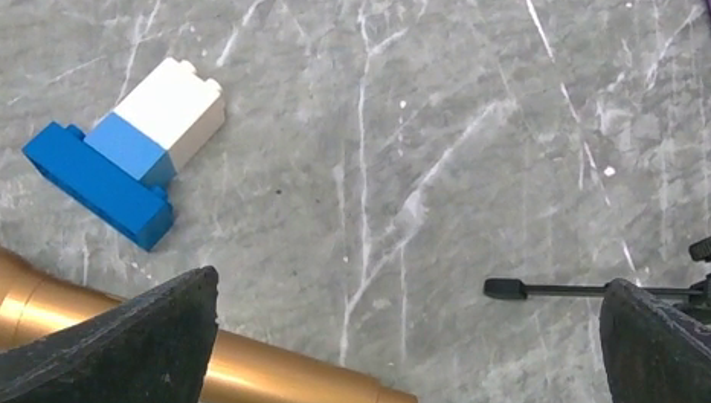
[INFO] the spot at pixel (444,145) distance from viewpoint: 0.369 m
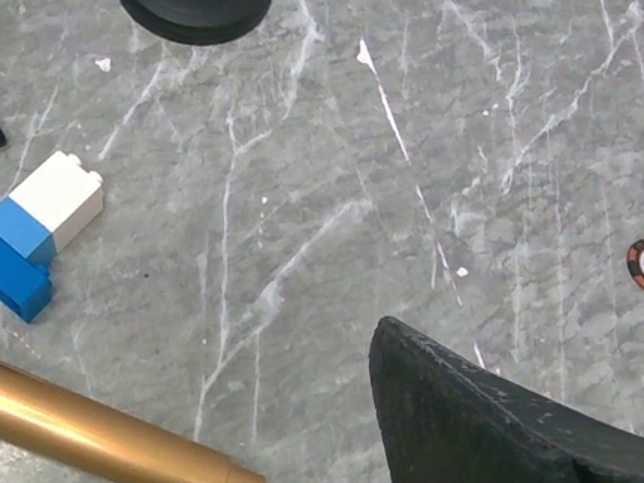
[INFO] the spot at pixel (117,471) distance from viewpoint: 0.289 m
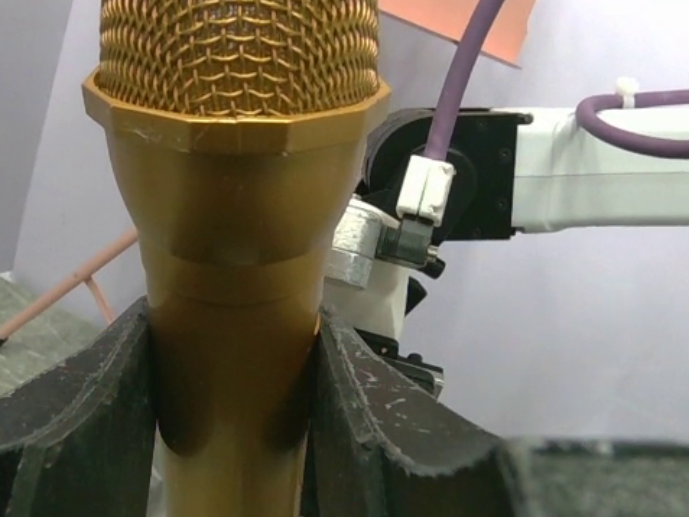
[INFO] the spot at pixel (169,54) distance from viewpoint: 0.084 m
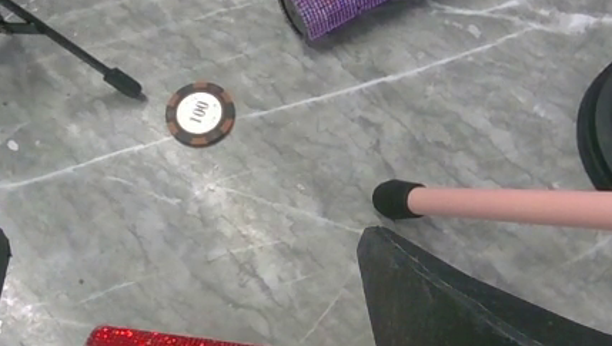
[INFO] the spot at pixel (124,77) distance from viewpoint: 0.349 m
